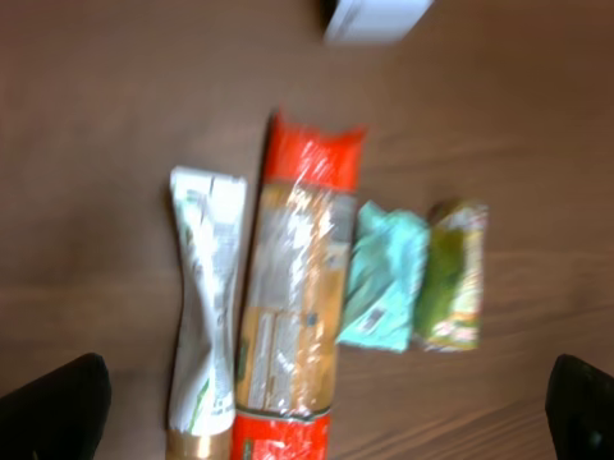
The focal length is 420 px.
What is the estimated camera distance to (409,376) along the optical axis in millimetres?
403

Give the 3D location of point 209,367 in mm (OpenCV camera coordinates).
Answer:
(-67, 95, 288)

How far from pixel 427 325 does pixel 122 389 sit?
25.8 cm

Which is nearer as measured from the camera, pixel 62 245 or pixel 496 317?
pixel 62 245

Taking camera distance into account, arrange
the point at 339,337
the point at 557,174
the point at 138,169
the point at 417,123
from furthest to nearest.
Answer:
the point at 557,174 > the point at 417,123 > the point at 339,337 > the point at 138,169

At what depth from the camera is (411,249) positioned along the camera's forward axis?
36.6 cm

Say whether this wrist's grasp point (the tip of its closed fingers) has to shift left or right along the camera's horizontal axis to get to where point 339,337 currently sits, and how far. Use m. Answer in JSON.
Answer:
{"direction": "right", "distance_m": 0.026}

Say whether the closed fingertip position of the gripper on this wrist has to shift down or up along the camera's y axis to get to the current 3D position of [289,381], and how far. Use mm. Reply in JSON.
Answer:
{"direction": "down", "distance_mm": 85}

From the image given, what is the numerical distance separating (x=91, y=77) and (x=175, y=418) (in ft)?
0.856

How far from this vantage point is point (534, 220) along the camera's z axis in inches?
18.09

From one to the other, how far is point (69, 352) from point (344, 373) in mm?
226

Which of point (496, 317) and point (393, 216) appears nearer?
point (393, 216)

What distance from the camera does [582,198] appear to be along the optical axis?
0.485 meters

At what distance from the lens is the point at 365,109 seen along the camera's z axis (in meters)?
0.394

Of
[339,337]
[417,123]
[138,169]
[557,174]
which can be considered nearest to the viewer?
[138,169]

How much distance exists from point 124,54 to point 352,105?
196mm

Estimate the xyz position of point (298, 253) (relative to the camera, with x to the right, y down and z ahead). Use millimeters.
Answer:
(-6, 19, 329)

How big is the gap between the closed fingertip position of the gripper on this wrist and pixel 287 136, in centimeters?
26.6

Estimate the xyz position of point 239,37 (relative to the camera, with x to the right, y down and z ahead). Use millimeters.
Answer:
(-57, -165, 358)

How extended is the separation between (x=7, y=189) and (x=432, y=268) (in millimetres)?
349

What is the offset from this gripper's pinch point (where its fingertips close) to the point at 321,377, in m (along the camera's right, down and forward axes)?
(0.010, 0.087, 0.244)

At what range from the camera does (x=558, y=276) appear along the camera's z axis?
46.9 cm

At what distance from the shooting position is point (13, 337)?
0.982 feet

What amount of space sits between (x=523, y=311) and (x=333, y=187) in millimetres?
274

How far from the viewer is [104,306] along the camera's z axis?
319mm

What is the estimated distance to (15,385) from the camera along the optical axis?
0.982 ft

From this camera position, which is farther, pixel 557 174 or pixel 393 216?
pixel 557 174
